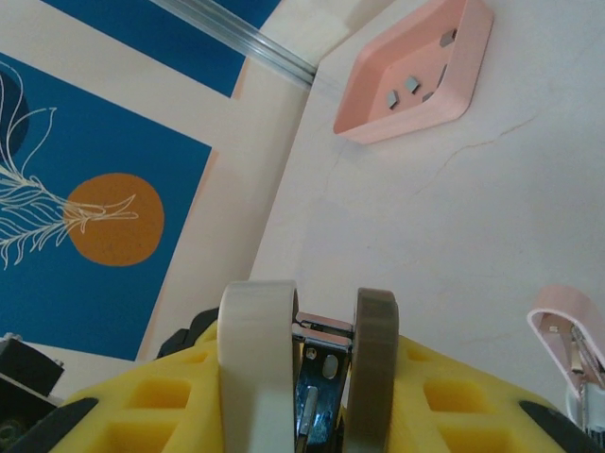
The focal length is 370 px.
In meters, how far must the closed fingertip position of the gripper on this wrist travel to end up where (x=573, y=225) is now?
0.21

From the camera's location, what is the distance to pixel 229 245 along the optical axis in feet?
2.37

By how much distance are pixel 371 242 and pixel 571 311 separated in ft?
0.81

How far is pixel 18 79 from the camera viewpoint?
0.58m

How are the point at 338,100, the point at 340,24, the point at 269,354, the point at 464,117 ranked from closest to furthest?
the point at 269,354, the point at 464,117, the point at 338,100, the point at 340,24

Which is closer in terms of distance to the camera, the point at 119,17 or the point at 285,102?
the point at 119,17

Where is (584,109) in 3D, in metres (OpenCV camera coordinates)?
(0.189, -0.078, 0.245)

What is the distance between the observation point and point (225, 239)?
0.72 meters

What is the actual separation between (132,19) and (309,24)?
31.8 centimetres

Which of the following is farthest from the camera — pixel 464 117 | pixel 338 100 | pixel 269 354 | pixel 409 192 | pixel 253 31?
pixel 253 31

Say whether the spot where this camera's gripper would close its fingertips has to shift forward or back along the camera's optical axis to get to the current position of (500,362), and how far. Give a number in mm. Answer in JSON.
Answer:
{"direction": "forward", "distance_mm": 141}

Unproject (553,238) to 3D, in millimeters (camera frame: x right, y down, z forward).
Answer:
(161, 7, 234)

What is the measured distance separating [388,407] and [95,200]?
0.67 m

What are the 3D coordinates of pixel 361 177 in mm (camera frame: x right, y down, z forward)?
(75, -60, 458)

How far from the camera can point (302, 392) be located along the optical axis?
82 millimetres

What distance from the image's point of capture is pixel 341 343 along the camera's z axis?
80 mm

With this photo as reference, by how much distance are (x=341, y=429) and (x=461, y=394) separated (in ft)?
0.10

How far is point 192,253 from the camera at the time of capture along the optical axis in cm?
69.0

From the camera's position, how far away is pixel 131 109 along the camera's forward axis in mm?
654

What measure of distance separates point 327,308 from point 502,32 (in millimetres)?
323

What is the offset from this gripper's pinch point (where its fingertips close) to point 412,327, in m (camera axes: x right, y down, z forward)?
(0.091, 0.050, 0.212)

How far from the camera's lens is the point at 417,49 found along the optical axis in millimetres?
443

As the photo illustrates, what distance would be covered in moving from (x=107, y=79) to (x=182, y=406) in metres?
0.71

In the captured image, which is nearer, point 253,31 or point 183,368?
point 183,368

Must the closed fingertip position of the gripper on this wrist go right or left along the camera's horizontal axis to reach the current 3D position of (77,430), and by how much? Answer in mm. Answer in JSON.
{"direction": "left", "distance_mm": 34}

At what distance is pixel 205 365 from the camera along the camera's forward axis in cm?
7.5

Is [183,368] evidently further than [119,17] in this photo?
No
